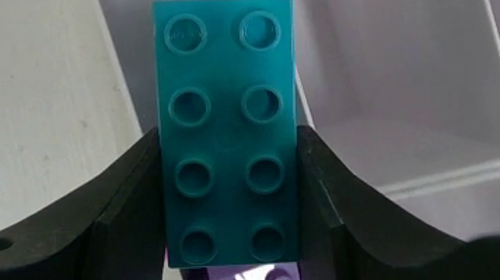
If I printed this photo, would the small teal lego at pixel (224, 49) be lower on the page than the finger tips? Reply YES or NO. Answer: NO
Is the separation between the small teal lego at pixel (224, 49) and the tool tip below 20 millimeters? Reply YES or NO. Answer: NO
